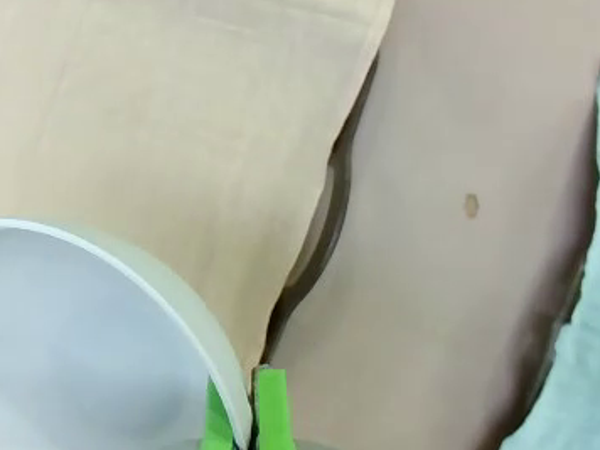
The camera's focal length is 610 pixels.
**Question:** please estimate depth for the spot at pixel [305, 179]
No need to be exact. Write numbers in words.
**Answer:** Forty centimetres.

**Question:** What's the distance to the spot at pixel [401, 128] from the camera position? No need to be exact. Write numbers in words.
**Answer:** Forty-one centimetres.

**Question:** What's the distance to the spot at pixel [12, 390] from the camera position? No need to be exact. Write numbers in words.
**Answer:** Sixteen centimetres.

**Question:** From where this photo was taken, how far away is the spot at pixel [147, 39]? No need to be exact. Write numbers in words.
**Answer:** Forty-one centimetres.

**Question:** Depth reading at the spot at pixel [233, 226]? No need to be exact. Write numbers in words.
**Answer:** Forty centimetres.

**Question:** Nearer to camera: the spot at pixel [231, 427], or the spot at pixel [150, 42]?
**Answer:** The spot at pixel [231, 427].

